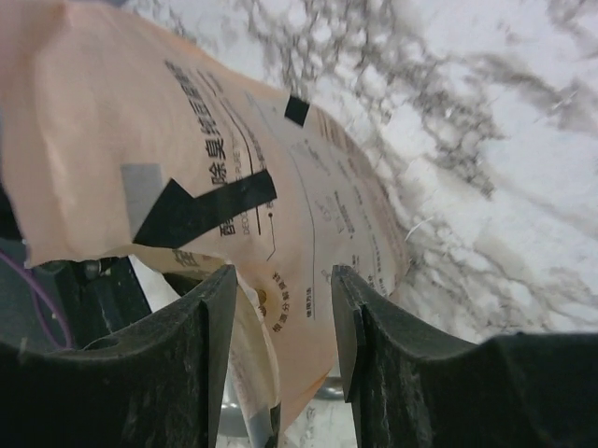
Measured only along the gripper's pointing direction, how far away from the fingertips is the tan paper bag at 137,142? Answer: roughly 4.5 centimeters
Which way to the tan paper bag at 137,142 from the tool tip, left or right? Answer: left
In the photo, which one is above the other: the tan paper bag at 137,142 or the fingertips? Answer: the tan paper bag at 137,142
